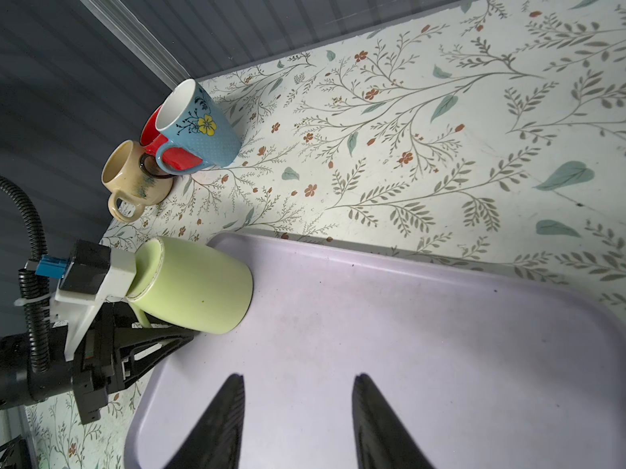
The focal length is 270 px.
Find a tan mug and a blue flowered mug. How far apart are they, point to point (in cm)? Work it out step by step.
Tan mug: at (134, 186), depth ≈ 44.7 cm
Blue flowered mug: at (193, 124), depth ≈ 35.9 cm
Gap across the image ≈ 14.6 cm
Depth gap = 44.7 - 35.9 = 8.8 cm
Distance = sqrt(gap across the image^2 + depth gap^2) = sqrt(14.6^2 + 8.8^2) = 17.0 cm
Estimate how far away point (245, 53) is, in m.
0.57
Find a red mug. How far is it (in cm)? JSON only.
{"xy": [177, 157], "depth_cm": 40.3}
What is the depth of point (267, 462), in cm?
22.3
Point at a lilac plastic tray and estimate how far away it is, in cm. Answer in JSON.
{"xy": [501, 363], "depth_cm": 17.0}
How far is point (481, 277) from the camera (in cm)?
18.7
